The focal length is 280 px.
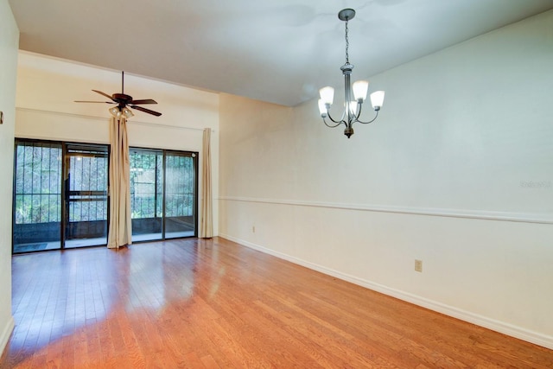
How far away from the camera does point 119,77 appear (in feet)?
18.6

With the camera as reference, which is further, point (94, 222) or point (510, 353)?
point (94, 222)

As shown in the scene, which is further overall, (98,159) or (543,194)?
(98,159)

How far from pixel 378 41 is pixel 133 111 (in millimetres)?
5309

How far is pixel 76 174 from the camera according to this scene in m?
5.43

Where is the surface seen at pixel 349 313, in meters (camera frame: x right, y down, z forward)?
(0.71, 1.25, 2.70)

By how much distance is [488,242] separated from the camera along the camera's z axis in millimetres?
2422

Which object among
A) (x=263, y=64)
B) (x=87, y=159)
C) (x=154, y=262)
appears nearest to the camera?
(x=263, y=64)

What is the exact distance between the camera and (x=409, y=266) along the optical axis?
2963mm

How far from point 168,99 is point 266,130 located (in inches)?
104

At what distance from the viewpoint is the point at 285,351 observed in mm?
2074

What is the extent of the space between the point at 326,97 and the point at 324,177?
1.74m

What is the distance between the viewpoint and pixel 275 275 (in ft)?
12.7

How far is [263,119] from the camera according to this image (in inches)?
207

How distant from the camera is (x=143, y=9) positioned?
2047 millimetres

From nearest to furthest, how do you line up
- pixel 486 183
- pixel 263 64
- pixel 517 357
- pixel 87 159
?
pixel 517 357 → pixel 486 183 → pixel 263 64 → pixel 87 159

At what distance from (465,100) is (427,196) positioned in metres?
0.96

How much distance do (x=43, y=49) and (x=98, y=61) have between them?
44cm

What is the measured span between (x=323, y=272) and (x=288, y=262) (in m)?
0.76

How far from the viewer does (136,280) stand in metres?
3.61

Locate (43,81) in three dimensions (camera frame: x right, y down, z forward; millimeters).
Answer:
(-4223, -1865, 5027)

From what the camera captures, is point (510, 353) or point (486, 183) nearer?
point (510, 353)

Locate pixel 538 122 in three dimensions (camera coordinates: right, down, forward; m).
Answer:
(2.06, -0.49, 2.17)
